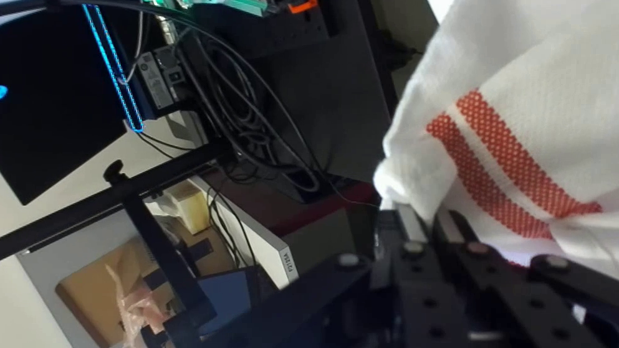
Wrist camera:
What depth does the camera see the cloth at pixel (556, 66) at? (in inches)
6.5
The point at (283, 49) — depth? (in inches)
20.3
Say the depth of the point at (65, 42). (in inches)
33.1
